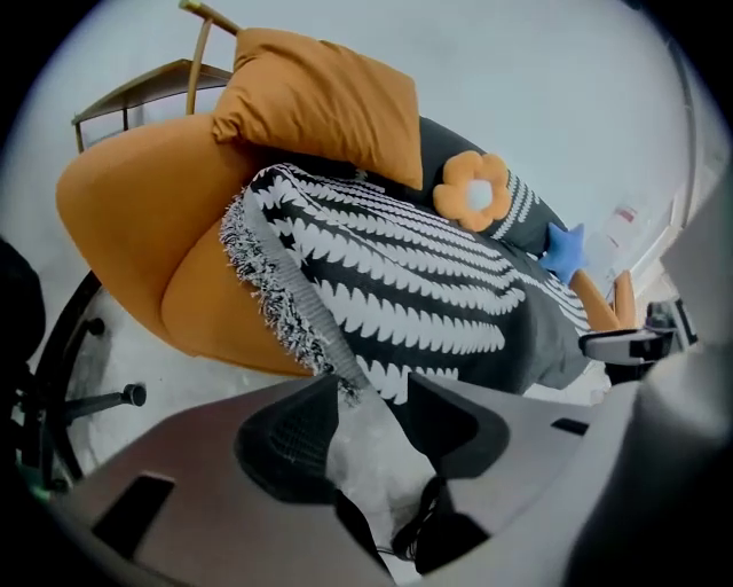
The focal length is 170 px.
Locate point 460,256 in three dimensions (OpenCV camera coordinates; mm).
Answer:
(196, -75, 336)

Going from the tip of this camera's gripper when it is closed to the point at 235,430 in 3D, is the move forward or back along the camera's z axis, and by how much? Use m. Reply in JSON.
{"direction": "back", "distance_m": 0.071}

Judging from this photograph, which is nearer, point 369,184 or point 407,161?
point 407,161

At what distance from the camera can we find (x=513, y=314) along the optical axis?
0.810 ft

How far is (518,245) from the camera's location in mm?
624

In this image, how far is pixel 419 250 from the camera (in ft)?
0.94

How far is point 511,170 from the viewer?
1.514 ft

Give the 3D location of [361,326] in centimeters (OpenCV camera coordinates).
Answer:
(-0.7, 3.7, 18.1)

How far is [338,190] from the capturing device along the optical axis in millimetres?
382

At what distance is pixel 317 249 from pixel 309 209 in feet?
0.21

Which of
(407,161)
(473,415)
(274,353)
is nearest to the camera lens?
(473,415)

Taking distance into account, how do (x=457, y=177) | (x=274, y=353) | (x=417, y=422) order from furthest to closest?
1. (x=457, y=177)
2. (x=274, y=353)
3. (x=417, y=422)

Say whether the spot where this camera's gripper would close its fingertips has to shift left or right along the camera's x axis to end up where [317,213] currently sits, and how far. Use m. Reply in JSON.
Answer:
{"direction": "left", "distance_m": 0.073}

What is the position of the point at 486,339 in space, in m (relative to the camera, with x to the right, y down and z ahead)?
(0.174, 0.071, 0.221)

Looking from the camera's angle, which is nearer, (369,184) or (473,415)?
(473,415)

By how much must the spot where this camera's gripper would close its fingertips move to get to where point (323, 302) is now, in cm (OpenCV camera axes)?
(-5.7, -4.2, 7.7)

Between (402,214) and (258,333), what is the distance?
0.37 m

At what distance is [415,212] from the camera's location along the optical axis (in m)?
0.43

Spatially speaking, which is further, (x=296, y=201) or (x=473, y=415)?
(x=296, y=201)

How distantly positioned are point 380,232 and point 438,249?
11.8cm

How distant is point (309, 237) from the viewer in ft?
0.63

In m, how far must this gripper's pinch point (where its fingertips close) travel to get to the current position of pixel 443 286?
0.19

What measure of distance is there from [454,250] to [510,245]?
529 mm

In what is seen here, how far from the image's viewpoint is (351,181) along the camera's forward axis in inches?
18.84

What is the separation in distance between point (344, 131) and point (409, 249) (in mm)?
247

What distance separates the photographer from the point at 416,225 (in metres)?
0.36

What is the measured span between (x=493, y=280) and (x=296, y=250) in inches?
14.50
